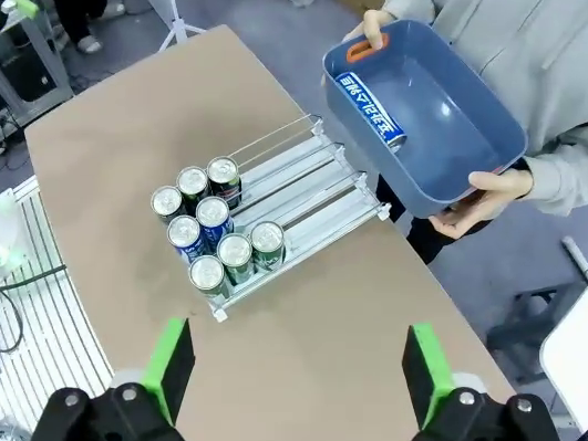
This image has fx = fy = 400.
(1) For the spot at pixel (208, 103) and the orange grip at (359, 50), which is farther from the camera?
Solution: The spot at pixel (208, 103)
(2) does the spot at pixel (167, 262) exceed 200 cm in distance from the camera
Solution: No
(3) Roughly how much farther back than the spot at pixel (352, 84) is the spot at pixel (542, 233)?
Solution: 117 cm
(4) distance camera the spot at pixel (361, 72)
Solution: 61 cm
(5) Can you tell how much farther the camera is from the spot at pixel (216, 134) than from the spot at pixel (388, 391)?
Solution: 18 cm
